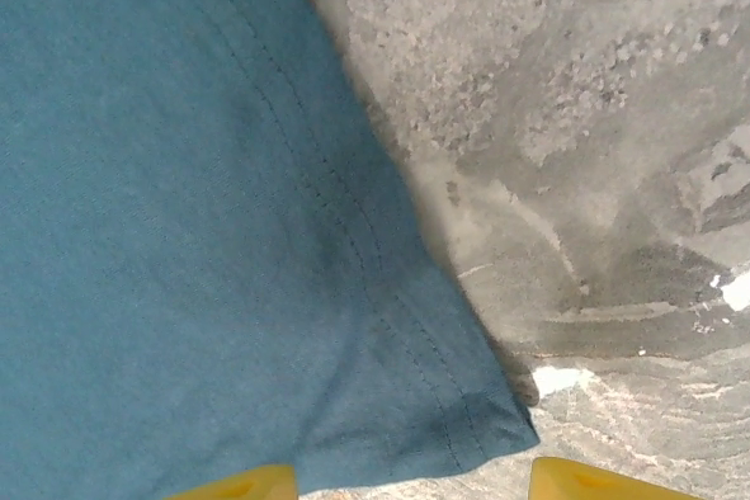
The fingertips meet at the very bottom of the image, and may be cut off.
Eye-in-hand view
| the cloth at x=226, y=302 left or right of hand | left |
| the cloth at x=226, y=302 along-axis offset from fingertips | 5 cm |
